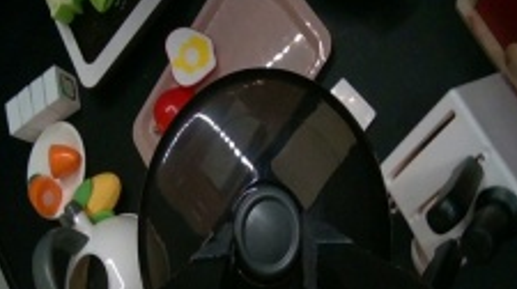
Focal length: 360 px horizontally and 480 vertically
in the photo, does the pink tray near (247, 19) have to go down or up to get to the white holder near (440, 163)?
down
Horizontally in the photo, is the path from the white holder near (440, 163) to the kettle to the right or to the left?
left
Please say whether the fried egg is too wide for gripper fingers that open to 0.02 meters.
yes
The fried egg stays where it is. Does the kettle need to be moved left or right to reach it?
right
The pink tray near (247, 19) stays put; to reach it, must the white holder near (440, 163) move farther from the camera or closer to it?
farther
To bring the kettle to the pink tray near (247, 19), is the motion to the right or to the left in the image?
right
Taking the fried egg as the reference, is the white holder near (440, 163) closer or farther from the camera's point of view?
closer
